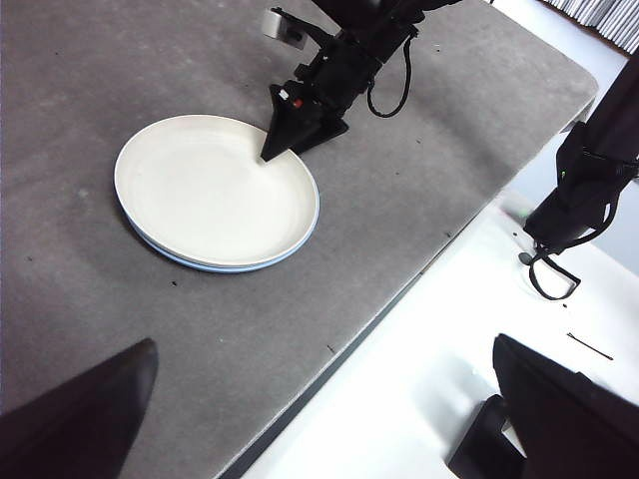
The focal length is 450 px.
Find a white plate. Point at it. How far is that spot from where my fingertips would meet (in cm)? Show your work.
Where the fingertips would meet: at (330, 348), depth ≈ 12.3 cm
White plate: at (216, 209), depth ≈ 47.9 cm
Ahead = object depth - fingertip depth = 47.9 - 12.3 = 35.6 cm
Right of the fingertips ≈ -11.8 cm
Down from the fingertips ≈ -6.2 cm
Straight-line distance = √(ahead² + right² + down²) = √(35.6² + (-11.8)² + (-6.2)²) = 38.0 cm
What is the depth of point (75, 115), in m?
0.510
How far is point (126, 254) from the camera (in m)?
0.429
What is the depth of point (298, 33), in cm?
49.5
